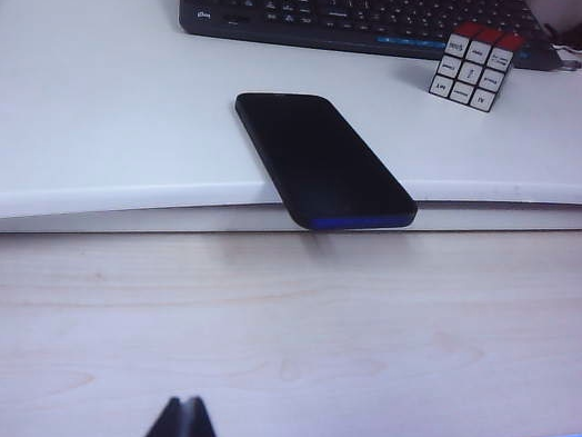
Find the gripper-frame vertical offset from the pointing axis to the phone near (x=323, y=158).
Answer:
5.5 centimetres down.
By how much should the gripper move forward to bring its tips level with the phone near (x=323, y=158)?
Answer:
25.2 centimetres.
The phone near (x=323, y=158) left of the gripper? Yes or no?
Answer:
No.
